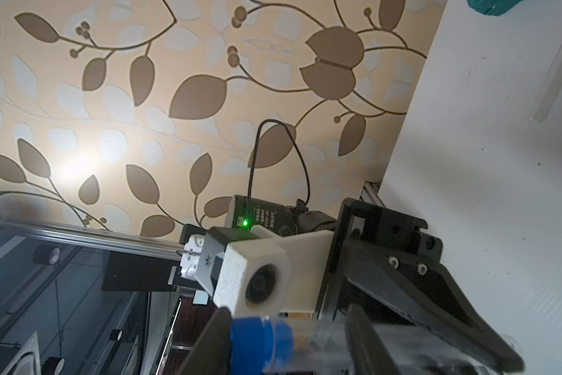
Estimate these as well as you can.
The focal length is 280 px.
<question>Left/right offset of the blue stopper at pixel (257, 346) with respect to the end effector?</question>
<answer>For the blue stopper at pixel (257, 346): 9 millimeters to the left.</answer>
